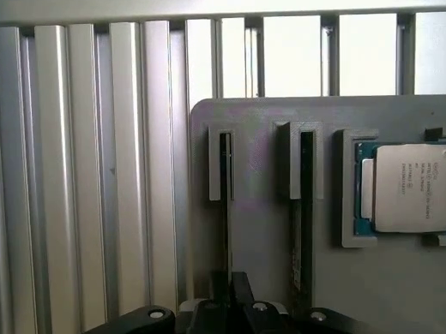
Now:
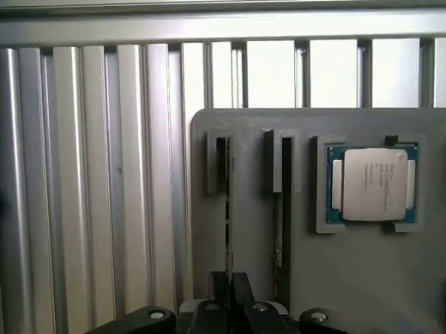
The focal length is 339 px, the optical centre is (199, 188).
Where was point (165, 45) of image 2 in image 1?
[165, 23]
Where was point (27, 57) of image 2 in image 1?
[5, 38]
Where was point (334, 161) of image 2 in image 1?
[364, 160]
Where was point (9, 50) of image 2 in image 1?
out of view
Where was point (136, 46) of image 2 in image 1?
[132, 24]
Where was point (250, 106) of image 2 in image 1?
[266, 95]
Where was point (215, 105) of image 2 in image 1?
[225, 94]
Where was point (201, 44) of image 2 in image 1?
[208, 22]
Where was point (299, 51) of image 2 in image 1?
[326, 30]
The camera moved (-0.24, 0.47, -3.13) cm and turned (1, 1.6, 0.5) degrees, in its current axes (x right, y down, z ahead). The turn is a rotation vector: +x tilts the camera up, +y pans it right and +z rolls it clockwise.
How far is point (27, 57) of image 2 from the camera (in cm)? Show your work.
In image 1: (5, 38)
Lens distortion: small
Corrected for the turn = (5, 38) rotated by (-1, -1.6, -0.5) degrees = (-8, 44)
Shift in x = -8 - 27 = -35 px
Pixels from centre = -8 - 199 = -207 px
Depth = (focal length * move right - pixels from centre * move ahead) / shift = (339 * (-0.24) - (-207) * (-3.13)) / (-35) = (-81.36 - 647.91) / (-35) = -729.27 / (-35) = 20.8 cm
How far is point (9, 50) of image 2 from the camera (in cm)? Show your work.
In image 1: out of view, so can't triangulate
Depth by eye ≈ 21.0 cm
